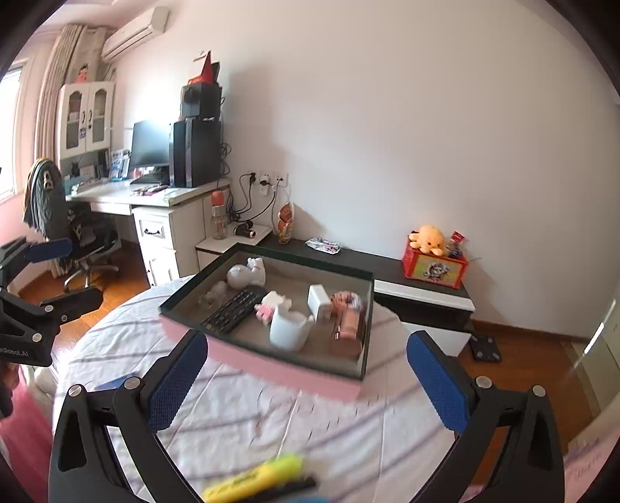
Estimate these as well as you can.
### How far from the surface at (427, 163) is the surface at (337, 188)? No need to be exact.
0.5 m.

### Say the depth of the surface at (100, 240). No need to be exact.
1.3 m.

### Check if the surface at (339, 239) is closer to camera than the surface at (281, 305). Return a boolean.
False

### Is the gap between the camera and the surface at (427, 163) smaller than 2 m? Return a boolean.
True

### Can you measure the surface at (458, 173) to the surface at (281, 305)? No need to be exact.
1.2 m.

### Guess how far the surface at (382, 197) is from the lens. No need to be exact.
1.2 m.

